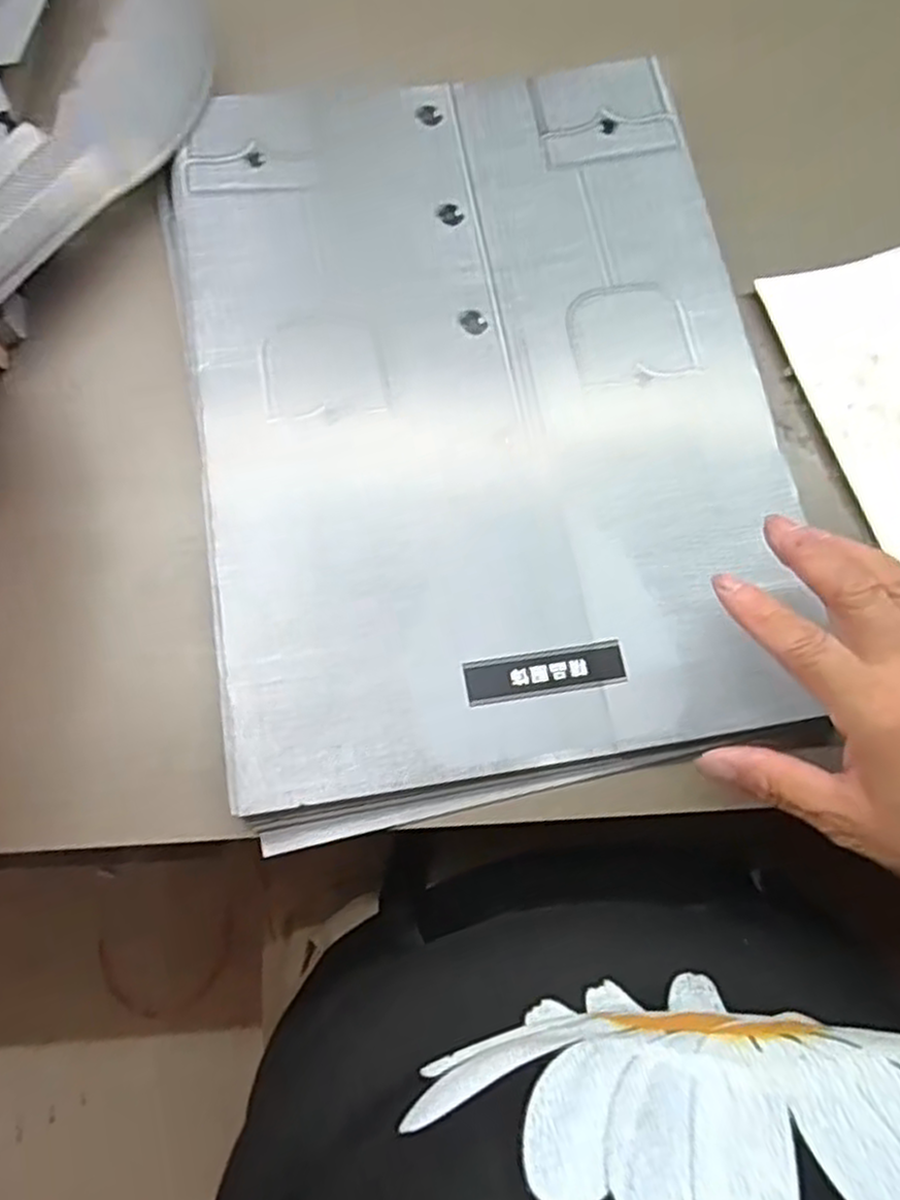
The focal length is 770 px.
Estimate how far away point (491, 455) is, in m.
0.38
